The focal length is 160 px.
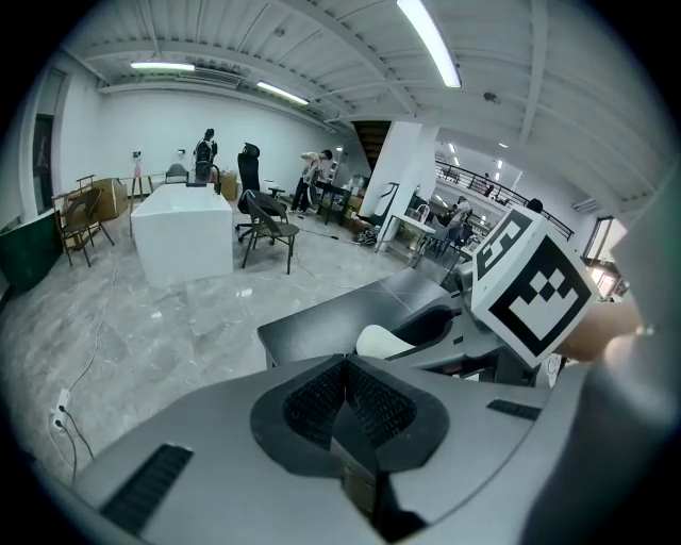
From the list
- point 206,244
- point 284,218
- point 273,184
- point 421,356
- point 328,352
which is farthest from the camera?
point 273,184

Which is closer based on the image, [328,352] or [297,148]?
[328,352]

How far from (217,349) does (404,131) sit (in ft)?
14.01

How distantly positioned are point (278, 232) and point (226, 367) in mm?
1047

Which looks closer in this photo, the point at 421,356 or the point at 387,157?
the point at 421,356

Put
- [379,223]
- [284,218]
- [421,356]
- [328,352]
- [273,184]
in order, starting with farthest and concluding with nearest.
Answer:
[273,184], [379,223], [284,218], [328,352], [421,356]

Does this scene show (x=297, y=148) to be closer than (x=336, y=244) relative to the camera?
No

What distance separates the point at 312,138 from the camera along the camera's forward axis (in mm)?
3954

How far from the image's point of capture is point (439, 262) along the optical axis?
2808 millimetres

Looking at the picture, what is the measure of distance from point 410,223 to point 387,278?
8.406 feet

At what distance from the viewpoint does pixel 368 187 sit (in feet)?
10.66

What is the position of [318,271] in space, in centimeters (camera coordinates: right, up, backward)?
(-27.2, 4.9, -176.0)

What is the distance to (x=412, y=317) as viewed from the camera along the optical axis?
0.19m

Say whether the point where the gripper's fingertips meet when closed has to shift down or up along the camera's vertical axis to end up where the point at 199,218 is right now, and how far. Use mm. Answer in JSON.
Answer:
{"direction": "up", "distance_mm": 463}

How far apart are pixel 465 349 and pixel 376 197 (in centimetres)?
384.3

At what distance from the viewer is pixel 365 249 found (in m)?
2.86

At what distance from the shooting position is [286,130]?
3.42 m

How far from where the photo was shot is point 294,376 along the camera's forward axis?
0.07 metres

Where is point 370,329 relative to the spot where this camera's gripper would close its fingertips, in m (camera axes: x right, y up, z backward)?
(0.024, -0.009, -0.073)

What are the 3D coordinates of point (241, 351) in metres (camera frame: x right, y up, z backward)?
(-0.589, -0.435, -0.786)

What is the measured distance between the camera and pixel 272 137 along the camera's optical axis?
335.6 centimetres

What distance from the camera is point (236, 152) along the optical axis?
3.05 meters

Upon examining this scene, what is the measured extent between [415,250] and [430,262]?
1.175 feet

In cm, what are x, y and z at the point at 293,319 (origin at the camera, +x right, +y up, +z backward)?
(-6.3, -5.5, -19.4)

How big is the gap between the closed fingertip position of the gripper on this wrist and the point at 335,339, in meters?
0.09

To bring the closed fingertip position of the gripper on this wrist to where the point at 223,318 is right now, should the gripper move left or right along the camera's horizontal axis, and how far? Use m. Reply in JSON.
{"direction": "left", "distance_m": 0.801}

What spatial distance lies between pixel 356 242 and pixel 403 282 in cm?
273.1
